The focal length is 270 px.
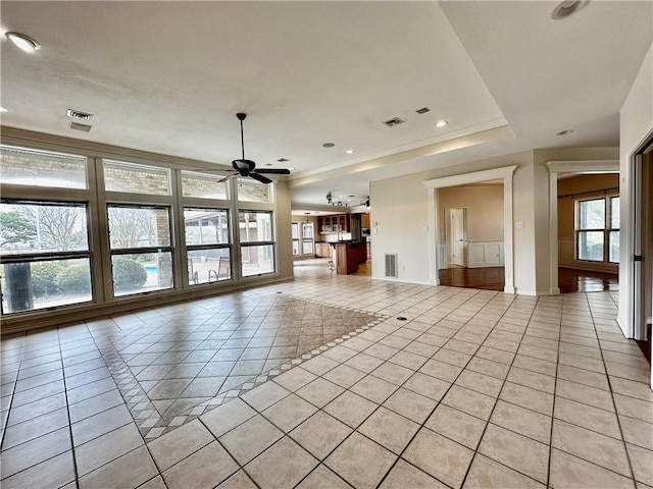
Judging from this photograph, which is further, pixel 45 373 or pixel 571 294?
pixel 571 294

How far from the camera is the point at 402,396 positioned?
2.05 m

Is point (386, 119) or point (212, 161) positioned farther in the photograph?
point (212, 161)

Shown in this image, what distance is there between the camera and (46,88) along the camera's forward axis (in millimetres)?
2848

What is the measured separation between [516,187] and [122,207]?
23.9 feet

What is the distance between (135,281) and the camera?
16.7ft

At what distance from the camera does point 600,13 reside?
5.89 feet

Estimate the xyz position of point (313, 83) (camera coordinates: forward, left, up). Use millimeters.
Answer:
(2895, 136, 1730)

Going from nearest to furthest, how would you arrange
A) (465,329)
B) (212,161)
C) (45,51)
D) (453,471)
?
(453,471)
(45,51)
(465,329)
(212,161)

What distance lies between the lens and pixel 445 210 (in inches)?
335

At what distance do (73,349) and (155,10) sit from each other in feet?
12.1

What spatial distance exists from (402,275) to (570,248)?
17.3 feet

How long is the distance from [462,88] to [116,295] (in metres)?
6.19

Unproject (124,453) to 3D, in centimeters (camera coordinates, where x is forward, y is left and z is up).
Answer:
(162, 120, -125)

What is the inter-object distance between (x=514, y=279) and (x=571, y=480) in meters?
4.46

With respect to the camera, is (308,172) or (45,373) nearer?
(45,373)

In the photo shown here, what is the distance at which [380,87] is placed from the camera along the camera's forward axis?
2.99m

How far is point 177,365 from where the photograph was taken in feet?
8.95

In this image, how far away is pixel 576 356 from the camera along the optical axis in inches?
102

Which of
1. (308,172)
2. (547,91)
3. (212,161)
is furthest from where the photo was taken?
(308,172)

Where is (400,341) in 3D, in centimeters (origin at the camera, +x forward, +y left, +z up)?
(307, -84, -111)

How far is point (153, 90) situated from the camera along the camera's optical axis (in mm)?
2961

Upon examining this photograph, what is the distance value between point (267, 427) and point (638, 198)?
4.23 m
